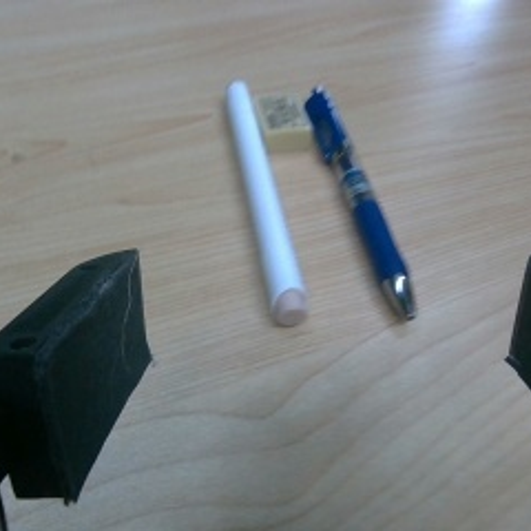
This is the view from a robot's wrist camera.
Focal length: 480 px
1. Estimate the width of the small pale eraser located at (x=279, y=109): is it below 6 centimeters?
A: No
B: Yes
B
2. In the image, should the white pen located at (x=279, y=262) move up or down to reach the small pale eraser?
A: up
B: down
A
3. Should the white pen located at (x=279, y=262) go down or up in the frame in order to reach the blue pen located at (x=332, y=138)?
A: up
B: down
A
